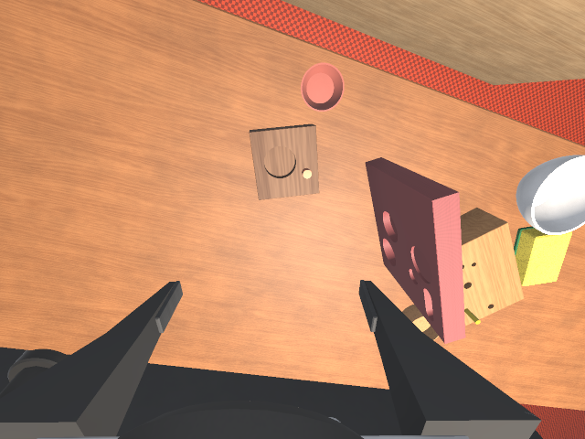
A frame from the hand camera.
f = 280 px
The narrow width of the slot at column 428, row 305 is 0.015 m.
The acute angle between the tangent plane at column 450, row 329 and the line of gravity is 90°.
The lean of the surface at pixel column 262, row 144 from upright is 90°.
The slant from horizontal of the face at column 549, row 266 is 0°.
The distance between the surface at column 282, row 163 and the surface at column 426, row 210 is 0.176 m.
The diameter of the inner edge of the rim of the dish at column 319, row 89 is 0.047 m.
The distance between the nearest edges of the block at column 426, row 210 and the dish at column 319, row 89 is 0.086 m.
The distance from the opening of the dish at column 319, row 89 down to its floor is 0.014 m.
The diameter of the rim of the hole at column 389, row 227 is 0.042 m.
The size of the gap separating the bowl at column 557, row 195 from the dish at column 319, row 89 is 0.277 m.
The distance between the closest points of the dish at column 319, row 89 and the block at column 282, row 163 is 0.015 m.
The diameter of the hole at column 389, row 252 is 0.041 m.
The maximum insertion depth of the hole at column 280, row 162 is 0.011 m.
